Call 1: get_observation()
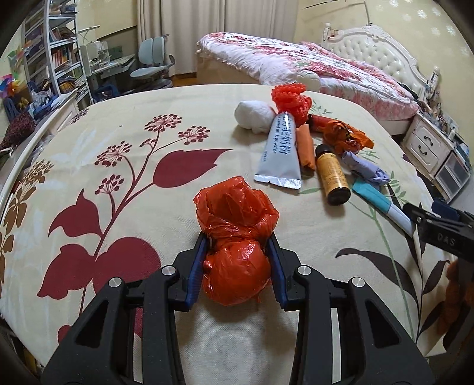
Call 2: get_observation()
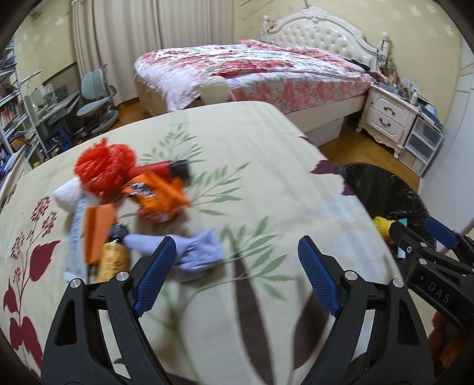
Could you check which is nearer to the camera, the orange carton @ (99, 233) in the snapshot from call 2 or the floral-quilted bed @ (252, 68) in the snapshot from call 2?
orange carton
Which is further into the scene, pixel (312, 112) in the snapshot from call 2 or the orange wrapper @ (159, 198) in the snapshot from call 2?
pixel (312, 112) in the snapshot from call 2
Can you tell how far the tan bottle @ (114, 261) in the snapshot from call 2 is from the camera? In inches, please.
4.2
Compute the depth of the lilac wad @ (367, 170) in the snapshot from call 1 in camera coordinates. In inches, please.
6.4
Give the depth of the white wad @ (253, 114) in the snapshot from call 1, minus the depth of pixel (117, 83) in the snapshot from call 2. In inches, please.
-64.6
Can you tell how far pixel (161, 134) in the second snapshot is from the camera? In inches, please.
10.2
